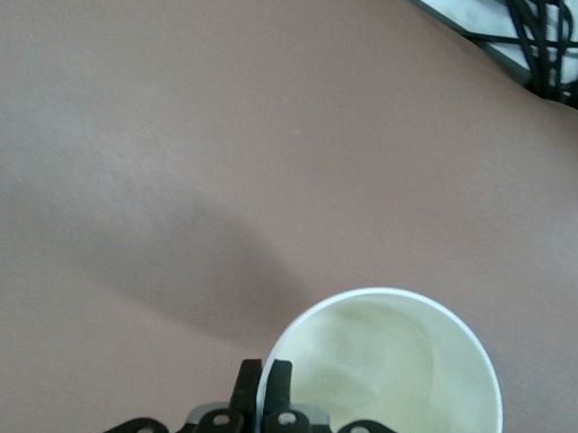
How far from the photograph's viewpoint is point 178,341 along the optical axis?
0.892ft

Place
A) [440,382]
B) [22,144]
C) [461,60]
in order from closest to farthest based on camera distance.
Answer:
[440,382] < [22,144] < [461,60]

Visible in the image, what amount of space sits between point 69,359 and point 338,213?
190 millimetres

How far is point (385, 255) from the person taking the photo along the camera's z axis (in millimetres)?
283

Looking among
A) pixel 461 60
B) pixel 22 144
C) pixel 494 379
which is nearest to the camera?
pixel 494 379

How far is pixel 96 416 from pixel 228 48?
0.24 meters

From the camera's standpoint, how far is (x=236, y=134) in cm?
28.1

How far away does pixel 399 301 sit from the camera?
161 mm

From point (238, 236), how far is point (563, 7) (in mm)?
263

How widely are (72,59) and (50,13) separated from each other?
0.03 meters

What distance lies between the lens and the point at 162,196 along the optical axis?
27.6cm

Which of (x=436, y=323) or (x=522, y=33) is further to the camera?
(x=522, y=33)

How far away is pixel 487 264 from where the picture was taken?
28.8 centimetres

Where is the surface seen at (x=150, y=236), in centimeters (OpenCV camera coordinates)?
(-8.6, 1.3, 27.4)

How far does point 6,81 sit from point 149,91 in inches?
3.42

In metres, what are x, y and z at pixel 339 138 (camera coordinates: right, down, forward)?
(0.032, -0.050, 0.285)

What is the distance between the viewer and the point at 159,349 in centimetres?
27.1

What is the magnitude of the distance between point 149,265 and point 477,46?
257mm

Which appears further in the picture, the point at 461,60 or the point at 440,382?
the point at 461,60

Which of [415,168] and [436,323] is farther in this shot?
[415,168]

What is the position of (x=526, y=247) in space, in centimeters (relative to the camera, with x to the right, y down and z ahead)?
(15.8, 2.1, 29.0)

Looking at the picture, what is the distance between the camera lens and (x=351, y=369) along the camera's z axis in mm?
198

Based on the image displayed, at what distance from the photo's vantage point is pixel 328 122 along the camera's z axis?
0.29 metres
